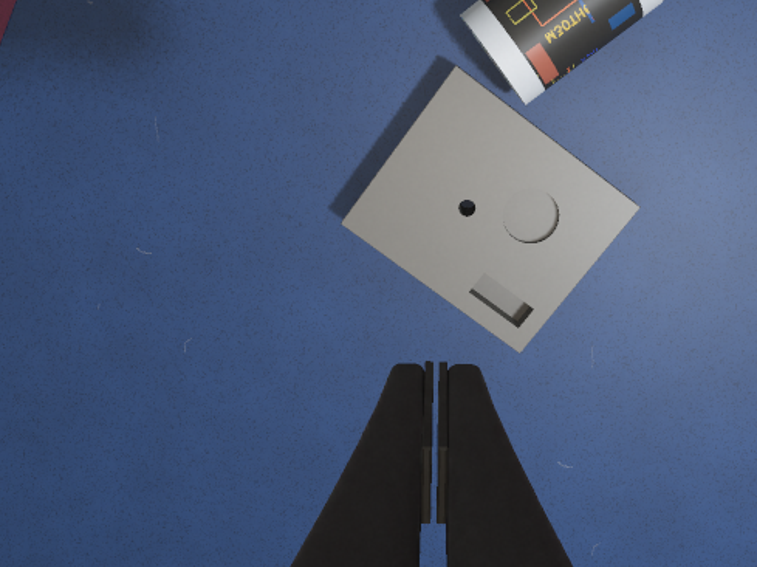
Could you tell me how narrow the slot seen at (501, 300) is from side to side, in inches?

0.7

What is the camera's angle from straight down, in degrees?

18

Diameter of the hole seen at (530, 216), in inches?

1.5

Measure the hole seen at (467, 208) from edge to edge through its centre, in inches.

0.4

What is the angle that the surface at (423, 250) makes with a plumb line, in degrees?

90

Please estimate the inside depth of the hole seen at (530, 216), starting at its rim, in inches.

0.2

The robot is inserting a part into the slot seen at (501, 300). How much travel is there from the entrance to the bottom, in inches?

0.6

